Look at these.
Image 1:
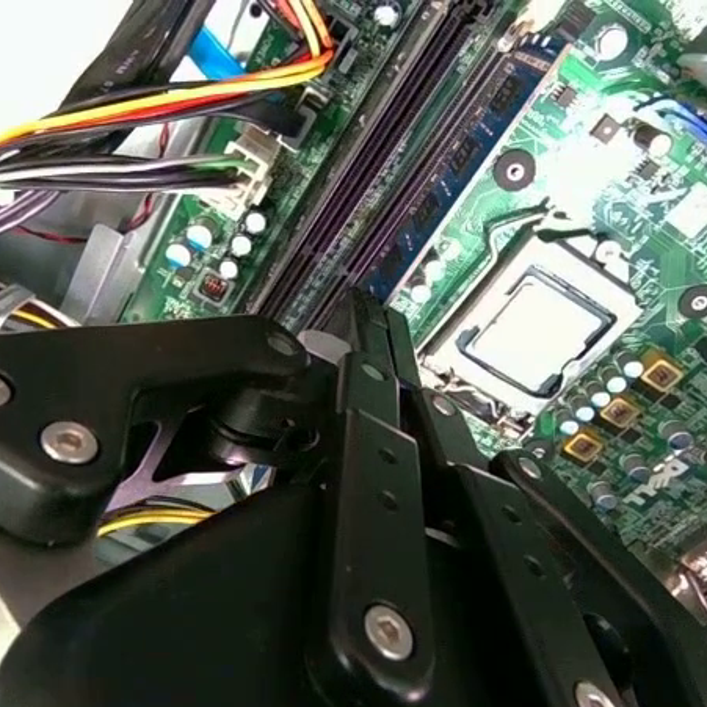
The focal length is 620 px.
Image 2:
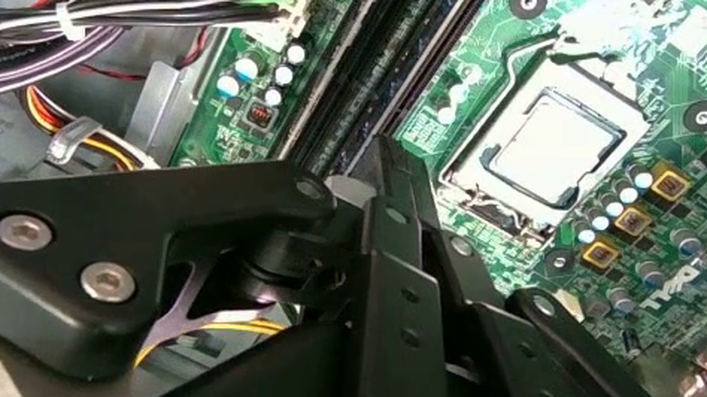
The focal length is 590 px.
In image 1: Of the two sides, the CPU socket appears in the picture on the right.
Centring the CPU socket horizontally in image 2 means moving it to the left.
